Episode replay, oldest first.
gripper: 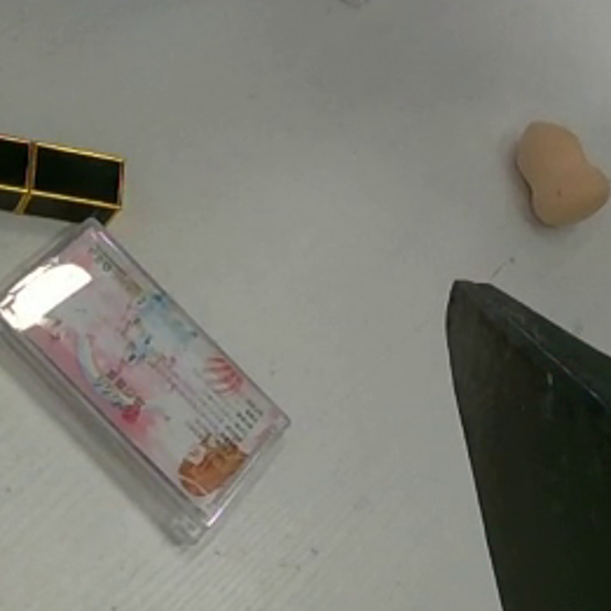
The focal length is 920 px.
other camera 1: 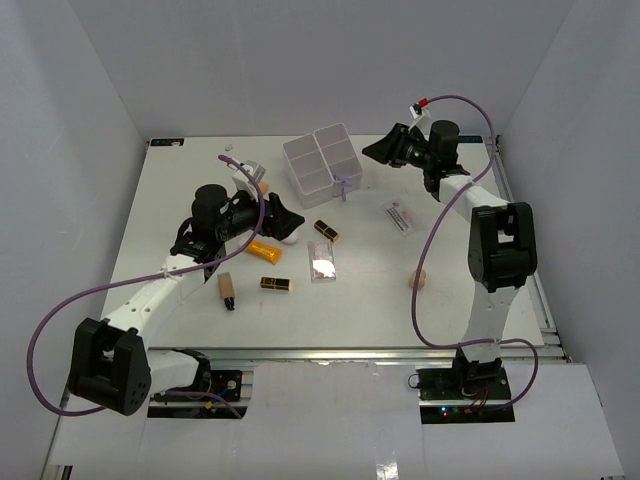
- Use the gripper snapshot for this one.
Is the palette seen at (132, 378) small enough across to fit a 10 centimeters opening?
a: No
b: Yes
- b
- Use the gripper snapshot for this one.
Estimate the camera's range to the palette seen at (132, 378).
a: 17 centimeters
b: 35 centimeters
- b
